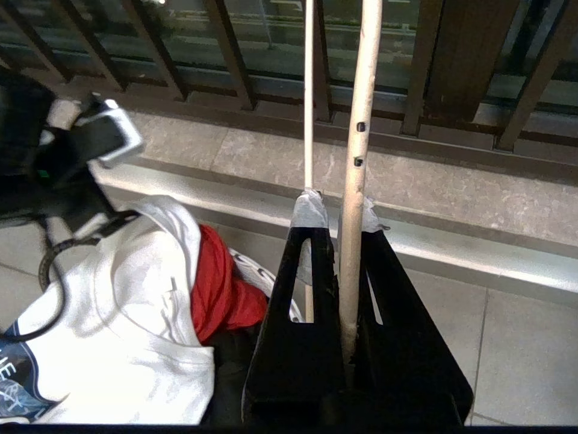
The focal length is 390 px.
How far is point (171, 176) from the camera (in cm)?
81.4
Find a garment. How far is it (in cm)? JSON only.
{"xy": [117, 368], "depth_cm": 39.2}
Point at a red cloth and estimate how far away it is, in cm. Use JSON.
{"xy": [229, 303], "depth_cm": 49.9}
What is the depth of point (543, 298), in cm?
72.9
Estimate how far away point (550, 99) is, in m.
0.49
